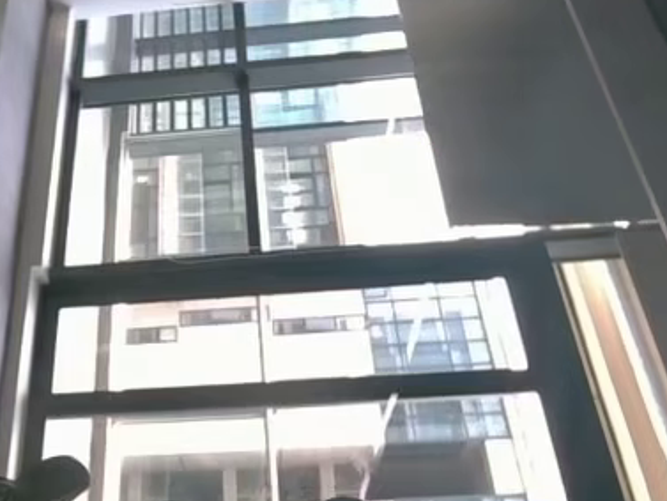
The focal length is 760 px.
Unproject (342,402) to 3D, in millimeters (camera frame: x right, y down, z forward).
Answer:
(29, 616, 3109)

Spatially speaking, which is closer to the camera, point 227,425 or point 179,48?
point 227,425

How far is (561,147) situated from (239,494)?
6.682ft

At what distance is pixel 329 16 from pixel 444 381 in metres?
2.147

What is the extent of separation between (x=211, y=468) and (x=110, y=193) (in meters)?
1.485

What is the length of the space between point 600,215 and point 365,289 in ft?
3.246

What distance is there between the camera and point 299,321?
10.766 feet

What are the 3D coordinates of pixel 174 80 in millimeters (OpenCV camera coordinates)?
(-848, -899, 4048)

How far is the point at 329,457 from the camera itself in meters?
2.994

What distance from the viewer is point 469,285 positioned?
11.094 ft

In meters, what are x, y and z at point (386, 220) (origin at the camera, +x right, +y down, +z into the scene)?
(0.219, -0.128, 3.583)

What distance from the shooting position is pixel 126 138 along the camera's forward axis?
384.7 cm

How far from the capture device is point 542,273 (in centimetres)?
341.1

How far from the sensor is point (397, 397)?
3125mm

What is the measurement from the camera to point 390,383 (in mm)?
3148

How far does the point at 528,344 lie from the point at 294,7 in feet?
7.320

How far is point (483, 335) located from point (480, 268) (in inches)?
12.15

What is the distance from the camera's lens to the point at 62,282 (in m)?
3.239

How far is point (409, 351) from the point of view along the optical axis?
126.79 inches
